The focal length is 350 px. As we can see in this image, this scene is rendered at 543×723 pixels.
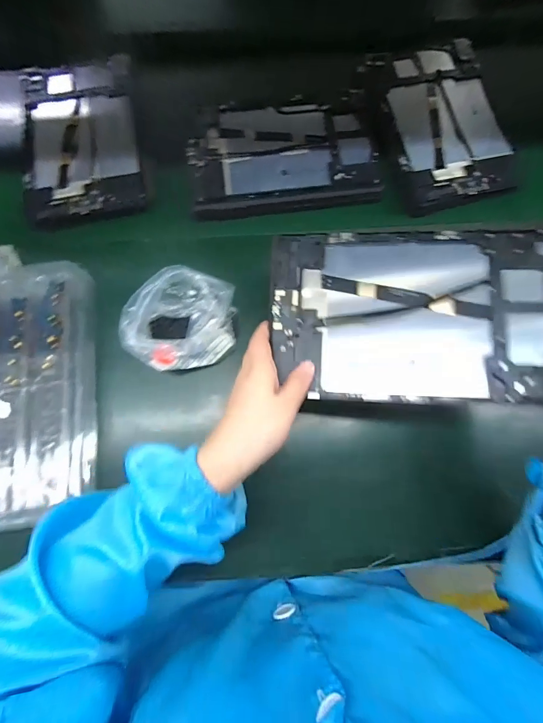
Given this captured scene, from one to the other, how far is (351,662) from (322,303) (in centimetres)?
26.5

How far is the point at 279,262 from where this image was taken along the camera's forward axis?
0.327 meters

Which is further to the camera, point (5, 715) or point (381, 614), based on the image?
point (381, 614)

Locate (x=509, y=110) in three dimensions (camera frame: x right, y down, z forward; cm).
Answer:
(42.6, -44.9, 63.2)

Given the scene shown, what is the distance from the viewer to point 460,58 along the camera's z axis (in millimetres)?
491

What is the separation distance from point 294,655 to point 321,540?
0.498 ft

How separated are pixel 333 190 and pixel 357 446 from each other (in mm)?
315

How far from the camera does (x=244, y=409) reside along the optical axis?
0.845ft

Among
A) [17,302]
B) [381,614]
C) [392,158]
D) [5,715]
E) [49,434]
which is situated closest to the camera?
[5,715]

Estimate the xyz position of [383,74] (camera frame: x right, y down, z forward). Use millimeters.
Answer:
(152, -390, 479)

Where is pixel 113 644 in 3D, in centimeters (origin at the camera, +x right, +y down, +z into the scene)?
(-11.1, 19.9, 24.8)

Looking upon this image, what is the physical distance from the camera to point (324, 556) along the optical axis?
0.388 m

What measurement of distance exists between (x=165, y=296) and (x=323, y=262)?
19.0cm

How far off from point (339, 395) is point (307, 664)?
0.189m

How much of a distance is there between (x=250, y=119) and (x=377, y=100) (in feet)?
0.560

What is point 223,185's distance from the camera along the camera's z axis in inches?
17.61

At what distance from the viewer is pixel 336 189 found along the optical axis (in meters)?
0.442

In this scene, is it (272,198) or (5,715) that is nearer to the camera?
(5,715)

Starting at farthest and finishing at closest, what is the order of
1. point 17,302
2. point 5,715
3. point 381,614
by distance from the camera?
point 17,302, point 381,614, point 5,715

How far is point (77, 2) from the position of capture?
2.389ft

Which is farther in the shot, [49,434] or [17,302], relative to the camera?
[17,302]

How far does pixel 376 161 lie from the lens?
454 mm

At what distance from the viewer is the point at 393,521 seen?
37.5cm
